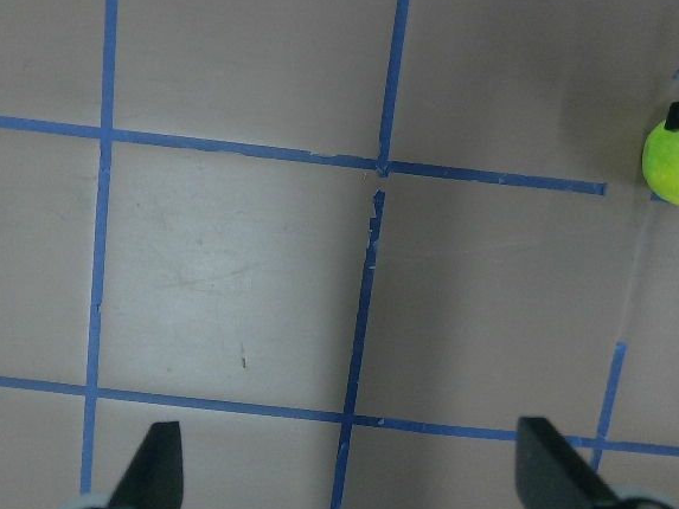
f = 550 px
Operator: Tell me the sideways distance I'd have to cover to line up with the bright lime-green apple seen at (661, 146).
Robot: Around 27.1 centimetres right.
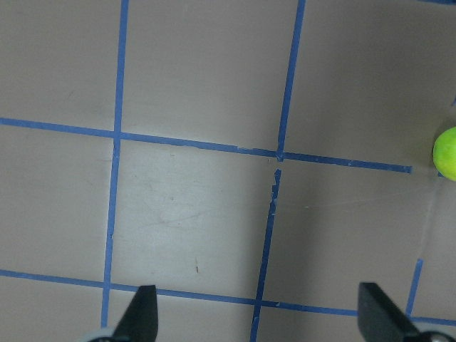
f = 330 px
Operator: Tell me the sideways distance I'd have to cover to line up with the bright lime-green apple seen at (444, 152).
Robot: Around 27.5 centimetres right.
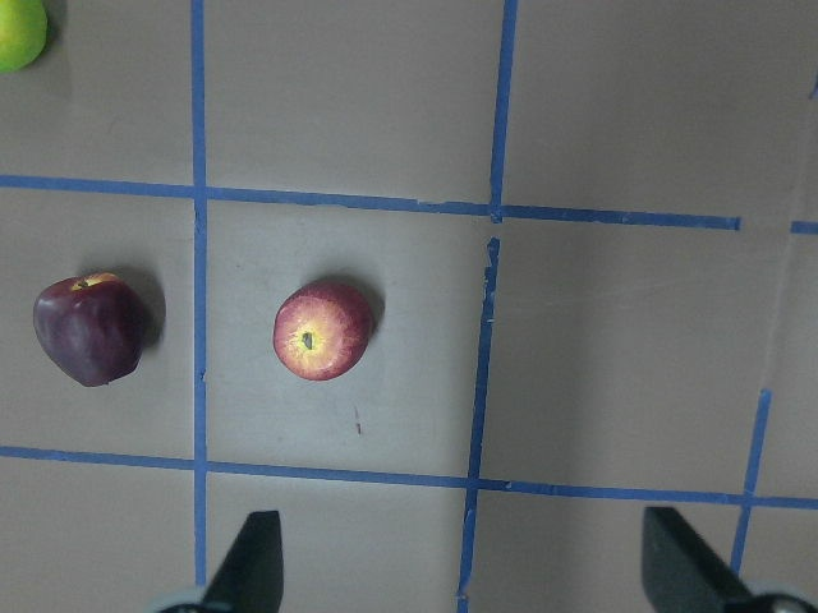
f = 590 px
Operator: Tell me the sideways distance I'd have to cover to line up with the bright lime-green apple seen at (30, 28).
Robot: Around 25.0 centimetres left.
